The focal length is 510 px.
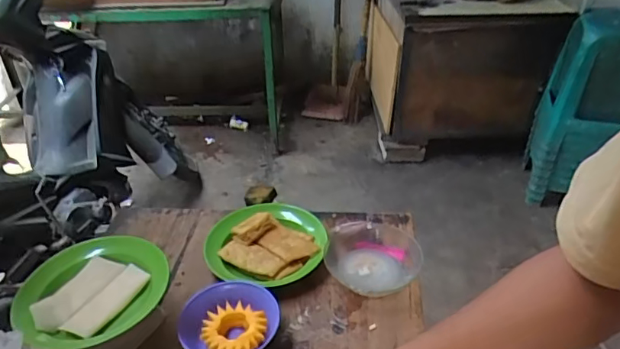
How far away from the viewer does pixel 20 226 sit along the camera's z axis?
2.022 m

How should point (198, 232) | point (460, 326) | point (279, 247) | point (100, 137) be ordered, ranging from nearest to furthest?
1. point (460, 326)
2. point (279, 247)
3. point (198, 232)
4. point (100, 137)

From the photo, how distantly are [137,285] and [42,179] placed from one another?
165.5 cm

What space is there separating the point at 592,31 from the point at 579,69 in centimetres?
18.3

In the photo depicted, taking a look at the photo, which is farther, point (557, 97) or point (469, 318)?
point (557, 97)

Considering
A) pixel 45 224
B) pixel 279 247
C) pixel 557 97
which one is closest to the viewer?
pixel 279 247

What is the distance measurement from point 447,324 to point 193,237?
742mm

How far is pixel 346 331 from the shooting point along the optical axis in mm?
800

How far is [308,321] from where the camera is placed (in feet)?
2.686

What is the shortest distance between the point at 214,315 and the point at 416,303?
1.086 feet

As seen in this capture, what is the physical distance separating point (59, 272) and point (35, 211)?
4.815 ft

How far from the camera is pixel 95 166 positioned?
2.502 metres

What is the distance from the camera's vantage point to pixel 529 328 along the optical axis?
1.271 feet

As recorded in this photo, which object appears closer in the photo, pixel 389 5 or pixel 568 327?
pixel 568 327

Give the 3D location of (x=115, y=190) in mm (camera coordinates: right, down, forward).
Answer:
(-982, 82, 2530)

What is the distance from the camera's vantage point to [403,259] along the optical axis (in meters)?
0.948

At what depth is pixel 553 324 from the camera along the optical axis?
392 millimetres

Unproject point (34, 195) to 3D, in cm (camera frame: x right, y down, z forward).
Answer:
(-114.0, 8.6, 206.3)

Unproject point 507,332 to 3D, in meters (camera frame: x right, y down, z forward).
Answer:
(0.146, 0.118, 0.383)

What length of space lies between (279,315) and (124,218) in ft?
1.651

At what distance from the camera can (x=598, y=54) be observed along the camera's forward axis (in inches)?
87.15

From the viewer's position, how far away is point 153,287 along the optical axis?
776mm

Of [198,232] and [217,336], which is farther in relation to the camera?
[198,232]
